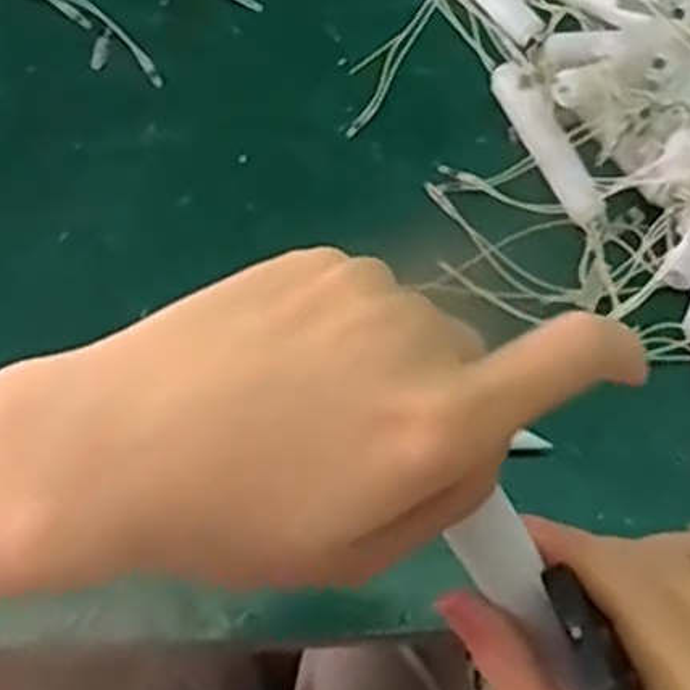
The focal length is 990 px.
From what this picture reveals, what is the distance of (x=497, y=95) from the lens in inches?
18.47

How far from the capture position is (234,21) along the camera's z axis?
52.1cm

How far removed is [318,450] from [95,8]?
1.318ft

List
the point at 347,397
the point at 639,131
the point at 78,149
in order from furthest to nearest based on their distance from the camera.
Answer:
the point at 78,149 > the point at 639,131 > the point at 347,397

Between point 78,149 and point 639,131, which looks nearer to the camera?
point 639,131

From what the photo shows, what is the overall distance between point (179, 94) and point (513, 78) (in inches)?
6.76

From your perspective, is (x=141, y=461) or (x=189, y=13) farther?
(x=189, y=13)

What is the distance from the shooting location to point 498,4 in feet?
1.680

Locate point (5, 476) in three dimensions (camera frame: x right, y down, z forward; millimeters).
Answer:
(-70, 26, 211)

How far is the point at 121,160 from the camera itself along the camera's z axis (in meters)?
0.481

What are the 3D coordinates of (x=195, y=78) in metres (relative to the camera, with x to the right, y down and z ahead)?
(-0.078, -0.140, 0.506)

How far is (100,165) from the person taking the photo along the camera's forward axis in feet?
1.569

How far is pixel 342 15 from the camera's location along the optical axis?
522 mm

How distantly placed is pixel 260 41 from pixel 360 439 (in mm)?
361

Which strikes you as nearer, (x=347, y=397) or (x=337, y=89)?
(x=347, y=397)

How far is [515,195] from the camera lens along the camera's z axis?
1.497 feet

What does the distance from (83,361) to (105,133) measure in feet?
0.963

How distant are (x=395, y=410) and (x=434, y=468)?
0.054ft

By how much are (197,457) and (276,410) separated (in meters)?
0.019

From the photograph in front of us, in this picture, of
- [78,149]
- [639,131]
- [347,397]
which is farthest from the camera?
[78,149]

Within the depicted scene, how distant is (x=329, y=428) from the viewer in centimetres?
20.8

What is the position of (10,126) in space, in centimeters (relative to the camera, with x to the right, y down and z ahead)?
(-16.7, -11.0, 48.8)

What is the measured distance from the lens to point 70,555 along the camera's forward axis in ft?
0.697
